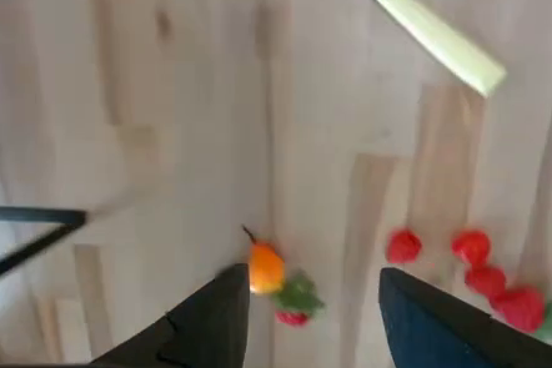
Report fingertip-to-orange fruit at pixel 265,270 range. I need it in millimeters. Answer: 189
